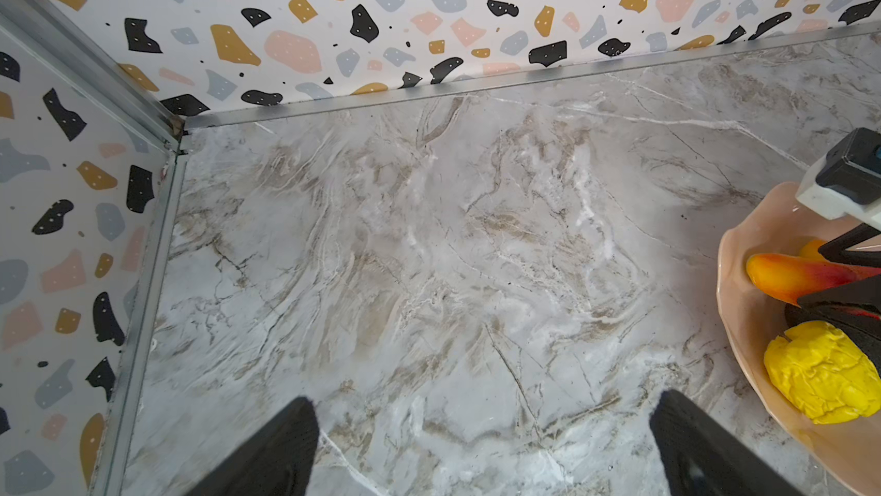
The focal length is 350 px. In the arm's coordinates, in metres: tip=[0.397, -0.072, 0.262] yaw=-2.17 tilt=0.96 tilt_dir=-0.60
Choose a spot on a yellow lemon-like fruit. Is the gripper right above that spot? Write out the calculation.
Yellow lemon-like fruit: at (820, 371)
Spot straight below the gripper: (481, 416)
Error right in the picture ≈ 0.262 m
Error up in the picture ≈ 0.026 m
Picture right, in the arm's axes = (cos(yaw), sin(yaw)) = (cos(-2.17), sin(-2.17)) = (-0.564, -0.826)
Picture up, in the arm's axes = (-sin(yaw), cos(yaw)) = (0.826, -0.564)
Move = error right · picture right + error up · picture up = 0.262 · (-0.564, -0.826) + 0.026 · (0.826, -0.564) = (-0.126, -0.231) m
Goal = tip + move = (0.397, -0.072) + (-0.126, -0.231) = (0.271, -0.303) m
Distance to move = √((-0.126)² + (-0.231)²) = 0.263 m
Lined up (within 0.02 m)? 0.263 ≥ 0.02, so no
